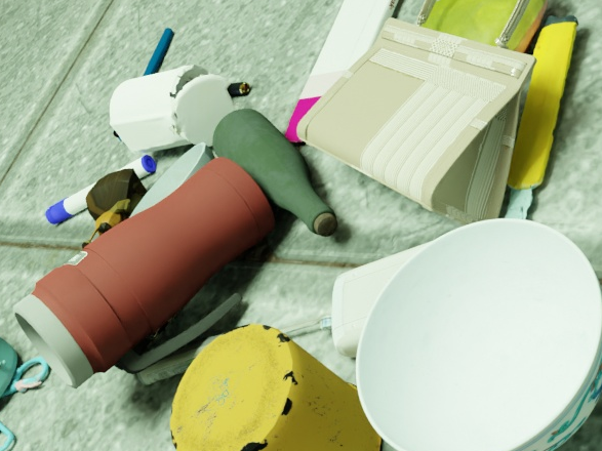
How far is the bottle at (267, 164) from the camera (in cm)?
76.6
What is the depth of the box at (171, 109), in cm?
91.3
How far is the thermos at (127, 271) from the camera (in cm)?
72.6
